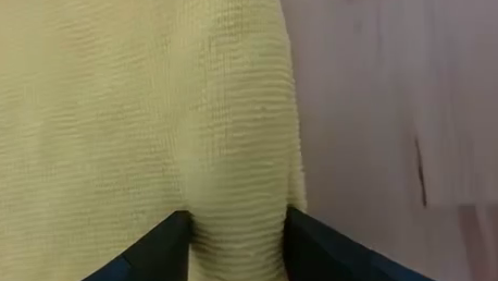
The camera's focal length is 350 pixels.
Does reaching the yellow towel at (89, 77) mean moving the hand left or right? -> left
What's the distance from my viewpoint to the yellow towel at (89, 77)? Measure in cm. -> 11.6 cm
Vertically, in the tool's frame, how far is it from the tool tip's line to the yellow towel at (89, 77)? Measure in cm. -> up by 4.2 cm
